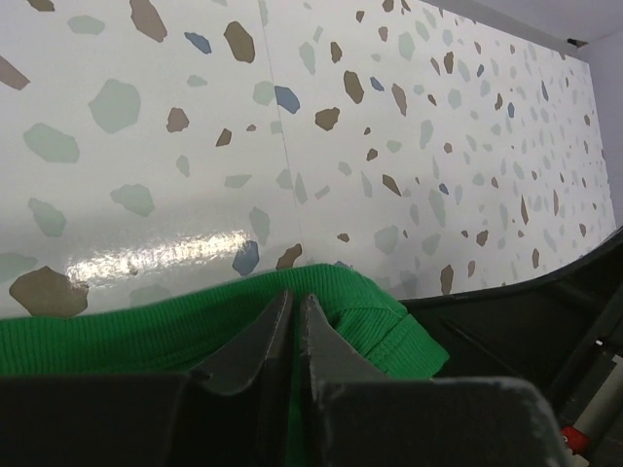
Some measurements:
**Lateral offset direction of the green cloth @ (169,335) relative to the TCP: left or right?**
Left

